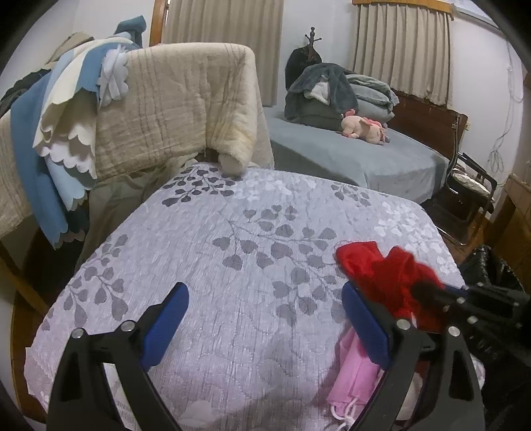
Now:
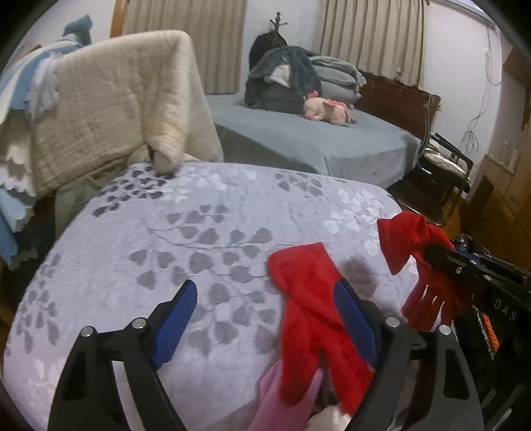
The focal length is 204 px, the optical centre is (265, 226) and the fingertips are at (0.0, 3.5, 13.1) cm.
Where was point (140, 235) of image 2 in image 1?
[219, 225]
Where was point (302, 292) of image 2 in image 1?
[365, 277]
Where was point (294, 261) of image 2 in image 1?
[357, 253]
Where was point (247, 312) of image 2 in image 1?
[324, 290]
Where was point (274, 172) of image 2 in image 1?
[330, 183]
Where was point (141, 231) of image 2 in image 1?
[219, 222]
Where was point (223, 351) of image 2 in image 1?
[306, 320]
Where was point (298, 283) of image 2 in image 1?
[362, 271]
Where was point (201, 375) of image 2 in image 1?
[290, 340]
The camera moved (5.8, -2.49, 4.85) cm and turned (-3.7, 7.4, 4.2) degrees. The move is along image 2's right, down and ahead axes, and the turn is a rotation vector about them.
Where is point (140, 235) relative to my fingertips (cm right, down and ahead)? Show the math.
Same point in image 1: (219, 225)
Lens distortion: too large to triangulate
Depth by eye ≈ 22.3 cm
Right of the camera ≈ -15.7 cm
Down from the camera ≈ 1.2 cm
From the fingertips = (right, down, depth) − fingertips = (-15.7, 1.2, 22.3) − (0.0, 3.5, 13.1) = (-15.7, -2.3, 9.2) cm
Is that point where the fingertips would close? no
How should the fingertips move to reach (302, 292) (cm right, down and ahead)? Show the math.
Same point in image 1: (365, 277)
Lens distortion: noticeable, but triangulation still works here
With the camera's turn undone = (365, 277) rotated by (3.7, -7.4, -4.2) degrees = (336, 255)
Disparity in y = 255 − 292 = -37 px
Pixels from centre = 255 − 226 = 29 px
Depth = (focal length × move down − pixels from centre × move ahead) / disparity = (204 × (-2.49) − 29 × 4.85) / (-37) = (-507.96 − 140.65) / (-37) = -648.61 / (-37) = 17.5 cm
Right of the camera ≈ 3.3 cm
Down from the camera ≈ 6.0 cm
From the fingertips = (right, down, depth) − fingertips = (3.3, 6.0, 17.5) − (0.0, 3.5, 13.1) = (3.3, 2.5, 4.4) cm
Is that point where the fingertips would close? no
